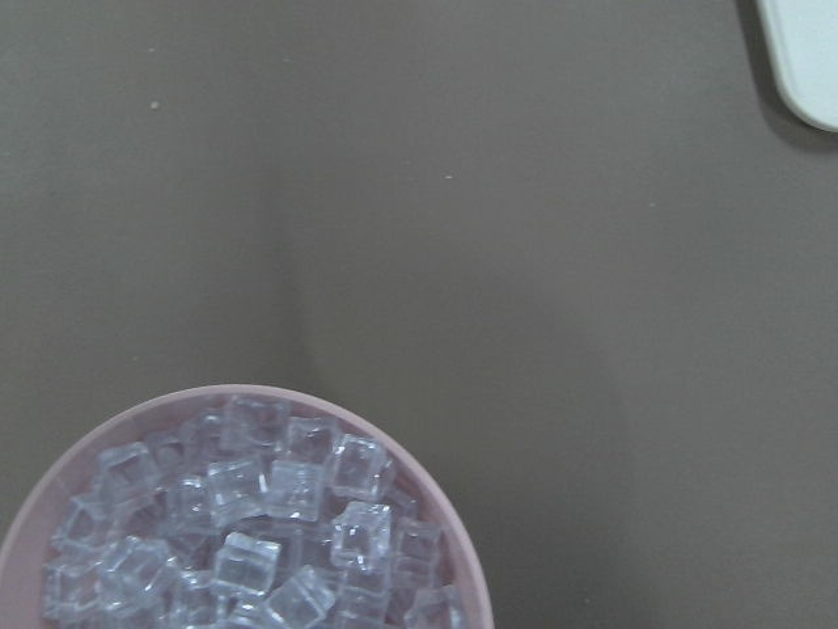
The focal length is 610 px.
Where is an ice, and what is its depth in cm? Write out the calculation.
Location: (295, 490)
Edges: (268, 488), (323, 493)
Apparent span = √((323 - 268)² + (493 - 488)²) = 55 px
Actual span ≈ 2.4 cm
Depth = focal length × actual span / apparent span = 610 × 2.4 / 55 = 26.6 cm
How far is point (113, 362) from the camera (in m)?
0.342
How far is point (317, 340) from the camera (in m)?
0.339
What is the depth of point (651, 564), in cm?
32.0
